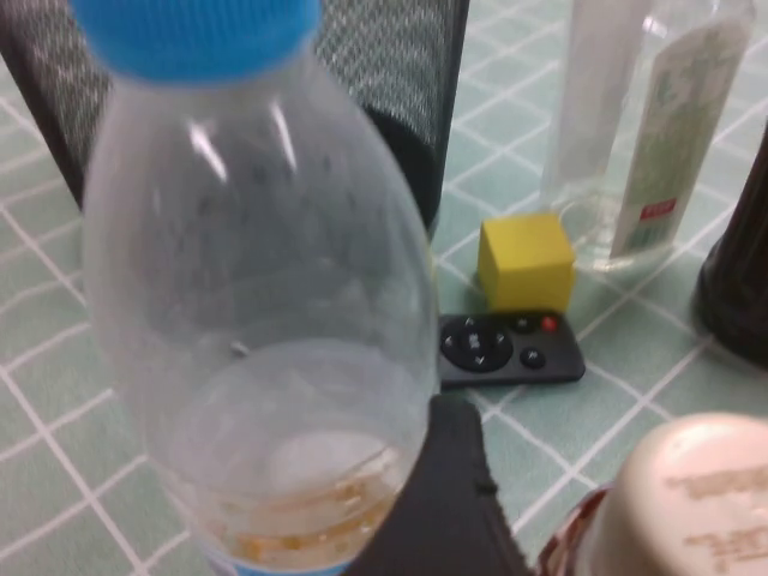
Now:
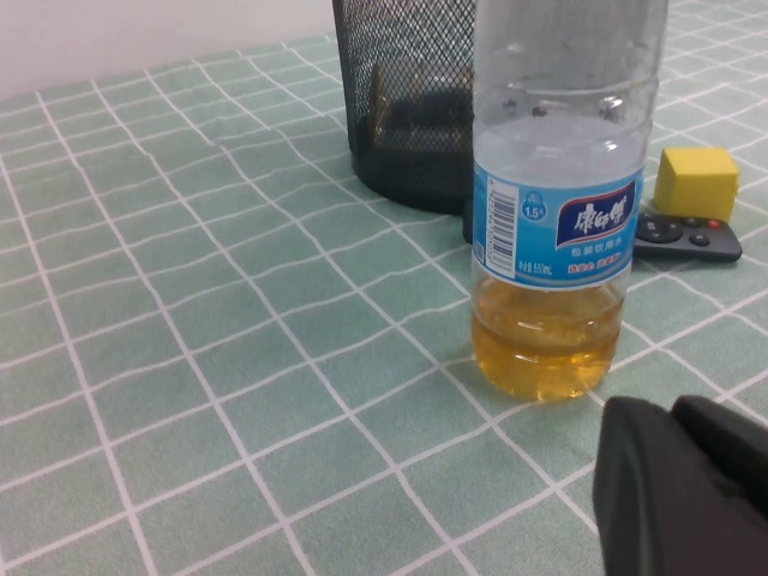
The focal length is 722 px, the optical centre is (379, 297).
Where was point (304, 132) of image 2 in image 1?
[26, 187]
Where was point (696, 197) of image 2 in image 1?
[525, 289]
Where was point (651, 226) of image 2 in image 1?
[474, 341]
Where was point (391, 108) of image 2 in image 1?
hidden
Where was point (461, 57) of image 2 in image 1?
hidden
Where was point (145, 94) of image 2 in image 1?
out of view
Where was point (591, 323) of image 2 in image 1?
out of view
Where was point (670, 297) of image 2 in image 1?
[503, 456]
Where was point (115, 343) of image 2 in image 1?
out of view
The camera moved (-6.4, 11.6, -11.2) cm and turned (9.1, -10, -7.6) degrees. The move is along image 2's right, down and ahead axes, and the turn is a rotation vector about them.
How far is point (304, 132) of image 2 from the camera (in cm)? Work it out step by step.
Same point in image 1: (26, 187)
Lens distortion: small
Without the rotation = (26, 187) rotated by (-9.1, 10, 7.6) degrees = (184, 272)
Parallax in y = 272 - 132 = 140 px
Pixels from centre = 272 - 297 = -25 px
Depth = (focal length × move down - pixels from centre × move ahead) / parallax = (722 × 11.6 - (-25) × (-11.2)) / 140 = (8375.2 - 280) / 140 = 8095.2 / 140 = 57.8 cm
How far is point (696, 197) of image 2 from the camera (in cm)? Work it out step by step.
Same point in image 1: (525, 289)
Lens distortion: small
Without the rotation = (525, 289) rotated by (-9.1, 10, 7.6) degrees = (657, 437)
Parallax in y = 437 - 197 = 240 px
Pixels from centre = 437 - 297 = 140 px
Depth = (focal length × move down - pixels from centre × move ahead) / parallax = (722 × 11.6 - 140 × (-11.2)) / 240 = (8375.2 - (-1568)) / 240 = 9943.2 / 240 = 41.4 cm
